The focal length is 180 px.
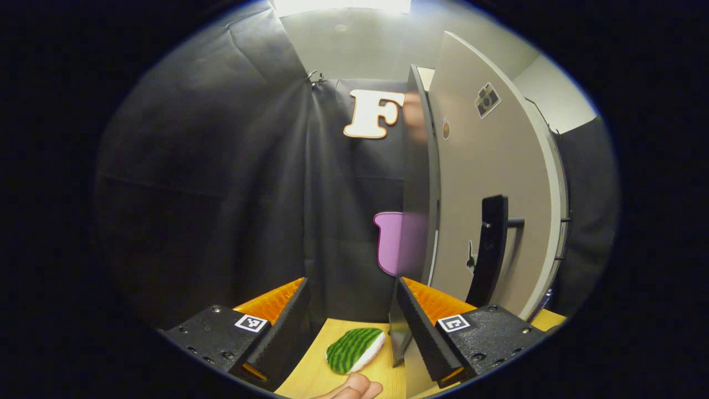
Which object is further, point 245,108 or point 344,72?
point 344,72

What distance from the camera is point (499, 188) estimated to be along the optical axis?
143mm

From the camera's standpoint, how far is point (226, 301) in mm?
269

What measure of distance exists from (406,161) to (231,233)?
0.588 metres

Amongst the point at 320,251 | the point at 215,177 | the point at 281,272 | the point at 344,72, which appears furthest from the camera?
the point at 344,72

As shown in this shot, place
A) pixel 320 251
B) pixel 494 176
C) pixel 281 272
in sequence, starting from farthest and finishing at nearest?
pixel 320 251 > pixel 281 272 > pixel 494 176

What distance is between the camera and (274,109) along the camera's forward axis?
1.465 ft

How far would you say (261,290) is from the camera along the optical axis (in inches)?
15.84

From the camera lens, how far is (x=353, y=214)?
2.225 feet

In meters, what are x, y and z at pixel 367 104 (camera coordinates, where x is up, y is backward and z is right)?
(0.506, -0.684, 0.061)

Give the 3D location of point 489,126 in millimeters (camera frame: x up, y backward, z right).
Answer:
(104, -146, 162)

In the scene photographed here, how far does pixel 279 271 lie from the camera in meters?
0.484

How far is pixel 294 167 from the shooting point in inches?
23.35

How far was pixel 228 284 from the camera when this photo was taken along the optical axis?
0.960 feet

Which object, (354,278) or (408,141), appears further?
(354,278)

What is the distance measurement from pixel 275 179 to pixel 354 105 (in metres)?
0.523

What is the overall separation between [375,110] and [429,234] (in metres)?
0.651

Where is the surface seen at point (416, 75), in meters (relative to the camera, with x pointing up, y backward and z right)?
(0.412, -0.352, 0.176)

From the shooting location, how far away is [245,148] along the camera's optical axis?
36.0 centimetres

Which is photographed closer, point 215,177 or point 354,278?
point 215,177

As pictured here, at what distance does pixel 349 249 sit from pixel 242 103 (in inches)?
25.95

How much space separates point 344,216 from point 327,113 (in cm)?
53.2

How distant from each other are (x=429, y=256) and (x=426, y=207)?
0.112 m
